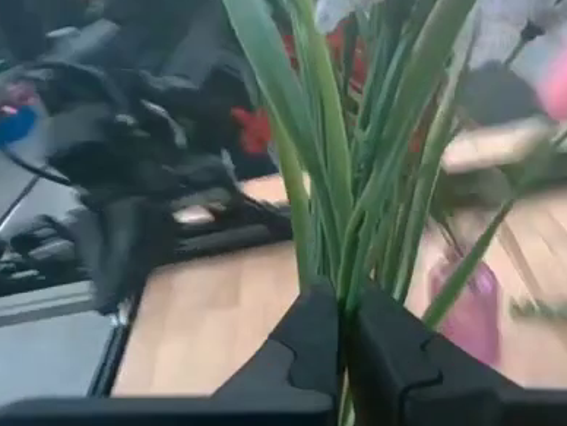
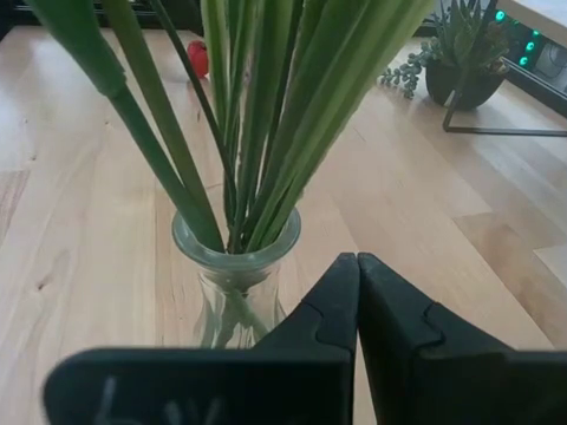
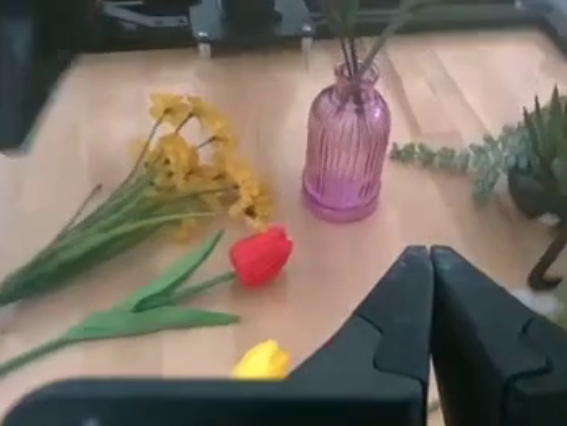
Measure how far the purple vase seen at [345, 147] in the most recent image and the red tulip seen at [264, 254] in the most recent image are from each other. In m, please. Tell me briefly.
They're about 0.091 m apart.

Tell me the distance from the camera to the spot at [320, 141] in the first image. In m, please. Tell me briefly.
0.114 m.

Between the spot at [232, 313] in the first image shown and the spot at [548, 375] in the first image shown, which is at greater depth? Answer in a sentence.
It would be the spot at [232, 313] in the first image shown.

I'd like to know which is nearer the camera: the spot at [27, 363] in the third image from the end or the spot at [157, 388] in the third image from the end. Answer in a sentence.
That's the spot at [157, 388] in the third image from the end.

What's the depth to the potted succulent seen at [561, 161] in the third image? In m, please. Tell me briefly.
Estimated at 0.352 m.

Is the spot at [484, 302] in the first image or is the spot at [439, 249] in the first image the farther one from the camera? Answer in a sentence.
The spot at [439, 249] in the first image is the farther one.

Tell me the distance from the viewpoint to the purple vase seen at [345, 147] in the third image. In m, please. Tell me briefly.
Its depth is about 0.364 m.

